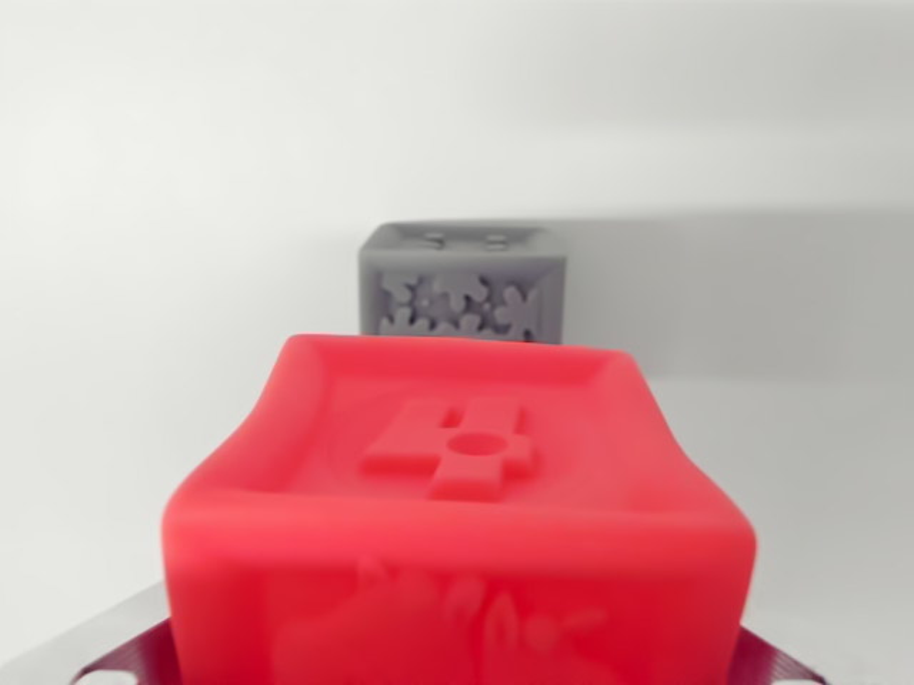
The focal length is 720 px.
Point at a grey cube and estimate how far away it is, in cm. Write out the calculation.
Position in the image: (436, 278)
Opposite edges: (360, 276), (563, 285)
Apparent size = sqrt((563 - 360)^2 + (285 - 276)^2) = 203 px
Real size: about 5.3 cm
Distance = focal length * real size / apparent size = 720 * 5.3 / 203 = 18.8 cm
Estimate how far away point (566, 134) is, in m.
0.226
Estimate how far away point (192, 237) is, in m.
0.236
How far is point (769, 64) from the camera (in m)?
0.220
